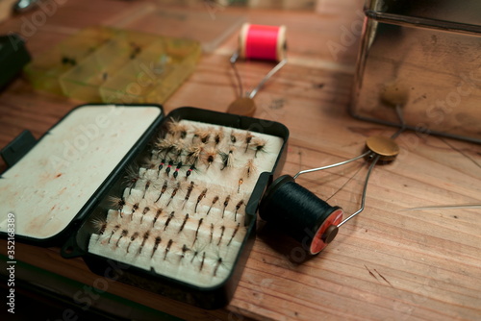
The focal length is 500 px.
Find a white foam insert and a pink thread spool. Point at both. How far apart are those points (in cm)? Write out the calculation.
White foam insert: pixel (204, 243), depth: about 25.9 cm
Pink thread spool: pixel (263, 42), depth: about 39.4 cm
Gap in the image plane: about 14.0 cm
Depth gap = 39.4 - 25.9 = 13.5 cm
Total distance = sqrt(gap in the image plane^2 + depth gap^2) = sqrt(14.0^2 + 13.5^2) = 19.4 cm
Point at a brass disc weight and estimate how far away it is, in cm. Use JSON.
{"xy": [383, 147], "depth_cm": 31.2}
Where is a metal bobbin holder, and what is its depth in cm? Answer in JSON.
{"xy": [311, 207], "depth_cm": 25.6}
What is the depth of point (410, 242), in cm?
26.8
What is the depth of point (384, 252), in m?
0.265
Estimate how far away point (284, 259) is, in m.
0.263
